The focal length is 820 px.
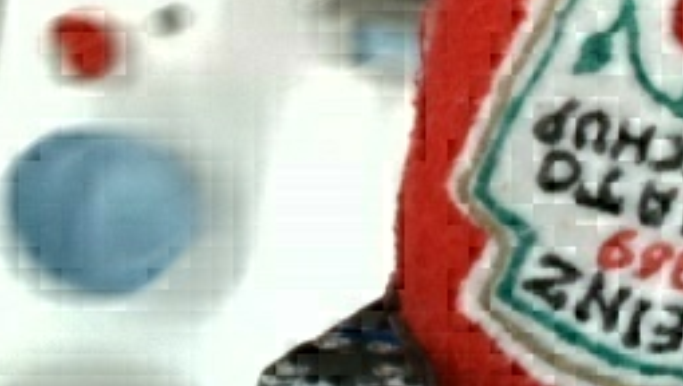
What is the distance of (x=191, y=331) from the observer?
0.509m

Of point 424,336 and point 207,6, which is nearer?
point 424,336

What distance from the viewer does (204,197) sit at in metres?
0.509

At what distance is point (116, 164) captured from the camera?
510 millimetres

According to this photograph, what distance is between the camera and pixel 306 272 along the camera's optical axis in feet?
1.662

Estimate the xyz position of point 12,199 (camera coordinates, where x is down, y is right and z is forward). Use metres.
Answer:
(0.004, -0.195, 0.504)

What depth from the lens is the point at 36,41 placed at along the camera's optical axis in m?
0.519

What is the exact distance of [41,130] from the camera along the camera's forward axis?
51.7 cm

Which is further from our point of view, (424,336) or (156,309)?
(156,309)

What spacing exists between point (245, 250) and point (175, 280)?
0.046 m

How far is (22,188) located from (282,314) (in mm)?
171

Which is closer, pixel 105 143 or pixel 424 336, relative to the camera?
pixel 424 336

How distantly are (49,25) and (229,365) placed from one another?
23.6cm

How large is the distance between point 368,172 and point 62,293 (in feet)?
0.657

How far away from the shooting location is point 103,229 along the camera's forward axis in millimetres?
510

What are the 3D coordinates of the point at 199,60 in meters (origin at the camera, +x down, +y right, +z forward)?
(-0.082, -0.087, 0.513)

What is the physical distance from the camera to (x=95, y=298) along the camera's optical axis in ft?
1.694

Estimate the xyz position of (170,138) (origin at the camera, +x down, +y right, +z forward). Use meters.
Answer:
(-0.034, -0.105, 0.513)

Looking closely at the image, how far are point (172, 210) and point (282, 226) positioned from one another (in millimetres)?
67

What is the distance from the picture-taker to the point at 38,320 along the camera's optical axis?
51.8 centimetres

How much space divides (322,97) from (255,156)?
0.179 ft
